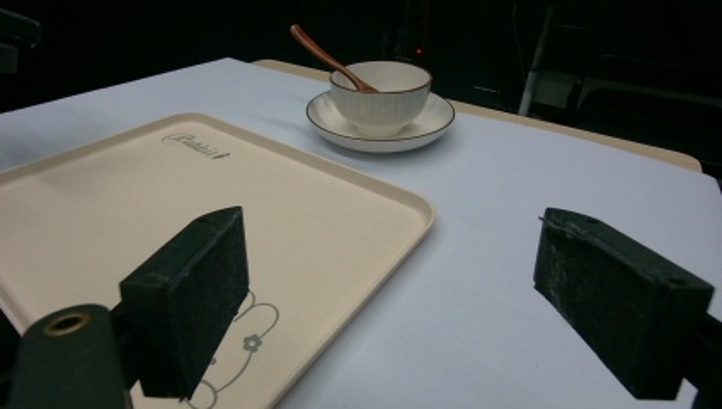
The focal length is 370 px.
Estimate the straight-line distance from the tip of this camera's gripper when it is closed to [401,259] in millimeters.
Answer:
161

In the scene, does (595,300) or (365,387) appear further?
(365,387)

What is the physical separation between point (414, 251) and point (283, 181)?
0.15 m

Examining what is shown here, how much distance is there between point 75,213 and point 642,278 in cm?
39.8

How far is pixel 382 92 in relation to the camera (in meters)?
0.38

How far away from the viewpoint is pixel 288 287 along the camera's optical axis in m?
0.26

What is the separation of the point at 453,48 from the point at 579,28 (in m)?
0.60

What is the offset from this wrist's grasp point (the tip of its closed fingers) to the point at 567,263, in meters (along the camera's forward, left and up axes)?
(-0.025, -0.041, -0.008)

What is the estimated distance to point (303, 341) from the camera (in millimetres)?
223

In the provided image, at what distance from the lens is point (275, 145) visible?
0.41m

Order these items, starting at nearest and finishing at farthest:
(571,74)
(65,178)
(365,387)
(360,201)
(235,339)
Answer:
(365,387) → (235,339) → (360,201) → (65,178) → (571,74)

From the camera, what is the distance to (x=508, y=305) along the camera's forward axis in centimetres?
24.9

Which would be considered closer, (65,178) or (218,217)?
(218,217)

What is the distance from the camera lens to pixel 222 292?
7.9cm

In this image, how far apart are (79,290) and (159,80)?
0.48m

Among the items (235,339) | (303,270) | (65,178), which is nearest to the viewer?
(235,339)

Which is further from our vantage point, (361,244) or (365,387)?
(361,244)

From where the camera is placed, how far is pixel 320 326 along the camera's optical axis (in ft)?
0.76

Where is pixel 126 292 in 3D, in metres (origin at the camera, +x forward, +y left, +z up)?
(0.061, 0.039, -0.015)

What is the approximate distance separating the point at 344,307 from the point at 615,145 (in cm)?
45.3

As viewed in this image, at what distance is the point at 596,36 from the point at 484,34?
0.80 m

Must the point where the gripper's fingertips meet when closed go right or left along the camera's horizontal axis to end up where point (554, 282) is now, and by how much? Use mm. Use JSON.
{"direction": "right", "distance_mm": 40}

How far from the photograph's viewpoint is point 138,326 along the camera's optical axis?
6.2 centimetres

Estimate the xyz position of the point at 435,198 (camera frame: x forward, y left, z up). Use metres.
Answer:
(0.351, -0.071, 0.005)

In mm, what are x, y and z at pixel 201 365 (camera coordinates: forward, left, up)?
(71, 31, -31)

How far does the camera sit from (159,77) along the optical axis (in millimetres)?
644

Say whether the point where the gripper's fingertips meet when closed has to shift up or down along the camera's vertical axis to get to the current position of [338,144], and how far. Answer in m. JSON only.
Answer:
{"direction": "up", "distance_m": 0.072}
